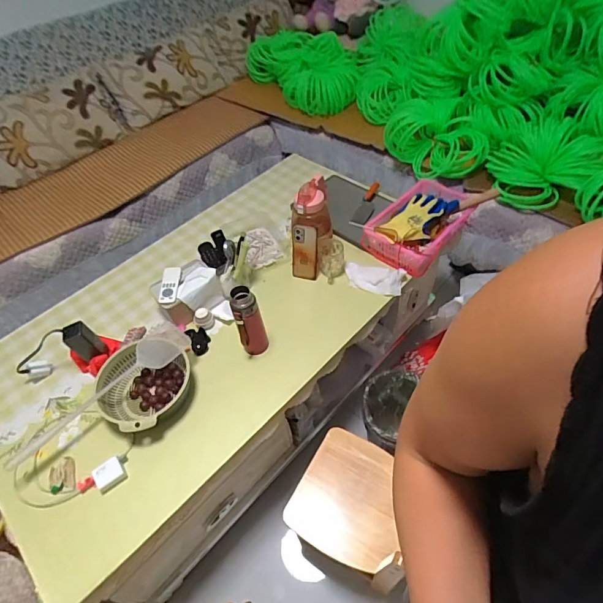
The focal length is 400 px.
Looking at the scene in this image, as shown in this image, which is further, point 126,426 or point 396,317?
point 396,317

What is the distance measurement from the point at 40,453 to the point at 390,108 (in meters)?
2.14

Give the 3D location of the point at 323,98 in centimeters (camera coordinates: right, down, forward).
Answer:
(11.6, -107.9, 214.5)

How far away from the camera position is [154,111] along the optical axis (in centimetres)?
211.7

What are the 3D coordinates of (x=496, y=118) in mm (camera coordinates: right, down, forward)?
(885, -832, 1832)

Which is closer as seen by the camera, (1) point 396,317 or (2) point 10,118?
(1) point 396,317

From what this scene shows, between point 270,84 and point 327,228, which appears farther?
point 270,84

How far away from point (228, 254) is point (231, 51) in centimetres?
171.5

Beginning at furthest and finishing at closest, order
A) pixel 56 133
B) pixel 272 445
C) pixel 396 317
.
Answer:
pixel 56 133 → pixel 396 317 → pixel 272 445

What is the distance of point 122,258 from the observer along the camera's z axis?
1775 millimetres

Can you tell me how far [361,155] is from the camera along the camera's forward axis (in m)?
2.04

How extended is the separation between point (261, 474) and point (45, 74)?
2.04 meters

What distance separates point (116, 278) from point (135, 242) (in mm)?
564

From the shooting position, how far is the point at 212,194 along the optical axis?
6.417 feet

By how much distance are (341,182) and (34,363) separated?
117.5 cm

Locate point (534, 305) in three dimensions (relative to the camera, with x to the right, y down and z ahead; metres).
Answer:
(0.122, 0.002, 0.212)

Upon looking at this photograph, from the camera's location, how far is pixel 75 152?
1.95 meters

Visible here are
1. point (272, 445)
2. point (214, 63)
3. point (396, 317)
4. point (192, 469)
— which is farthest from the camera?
point (214, 63)

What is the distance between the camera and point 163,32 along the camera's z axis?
2133mm

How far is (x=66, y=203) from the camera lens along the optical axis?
6.578 ft

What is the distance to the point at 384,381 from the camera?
4.104 feet

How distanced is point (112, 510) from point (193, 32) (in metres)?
2.26

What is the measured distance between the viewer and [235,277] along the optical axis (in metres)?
1.17
